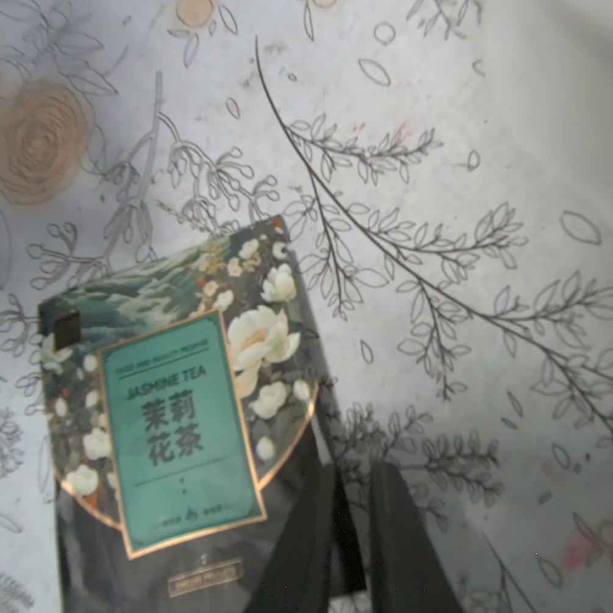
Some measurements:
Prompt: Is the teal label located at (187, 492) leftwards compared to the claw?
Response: yes

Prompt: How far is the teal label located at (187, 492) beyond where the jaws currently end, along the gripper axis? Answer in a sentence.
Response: Measured along the approach axis, the fingertips are short of the teal label located at (187, 492) by 5 mm.

